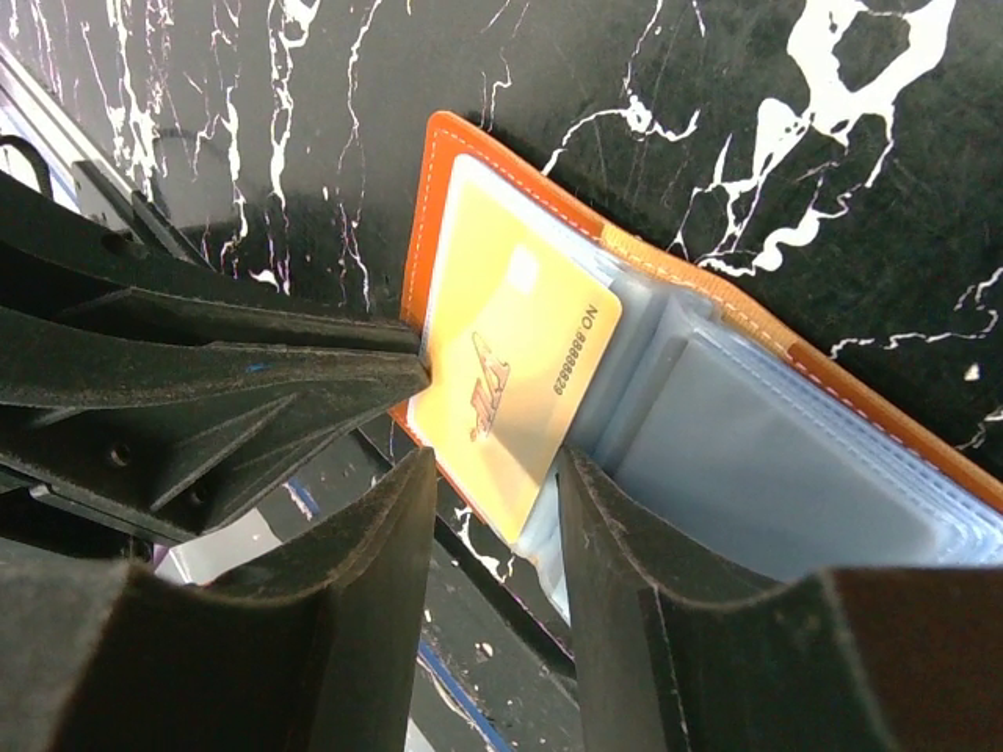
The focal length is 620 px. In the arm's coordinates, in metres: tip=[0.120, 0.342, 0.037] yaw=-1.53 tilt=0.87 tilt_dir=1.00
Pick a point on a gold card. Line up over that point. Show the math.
Gold card: pixel (521, 321)
Spot straight below the gripper: (525, 448)
Gap right in the picture: about -0.002 m
Gap up in the picture: about 0.033 m
Picture right, in the arm's axes = (cos(yaw), sin(yaw)) = (cos(-1.53), sin(-1.53)) = (0.041, -0.999)
Picture up, in the arm's axes = (-sin(yaw), cos(yaw)) = (0.999, 0.041)
Move = gap right * picture right + gap up * picture up = -0.002 * (0.041, -0.999) + 0.033 * (0.999, 0.041) = (0.033, 0.003) m
Target = tip + move = (0.120, 0.342) + (0.033, 0.003) = (0.153, 0.345) m
Length of the move = sqrt(0.033^2 + 0.003^2) = 0.033 m
Lined up before moving (within 0.02 m)? 0.033 >= 0.02, so no
